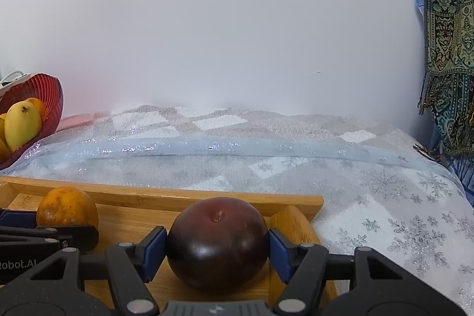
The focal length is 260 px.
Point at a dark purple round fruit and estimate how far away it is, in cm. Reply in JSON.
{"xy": [217, 241], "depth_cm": 11.8}
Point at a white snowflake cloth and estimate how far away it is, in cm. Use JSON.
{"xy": [377, 198], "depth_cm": 23.6}
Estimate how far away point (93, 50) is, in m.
0.50
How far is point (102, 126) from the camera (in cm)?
44.2
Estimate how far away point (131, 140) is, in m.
0.34
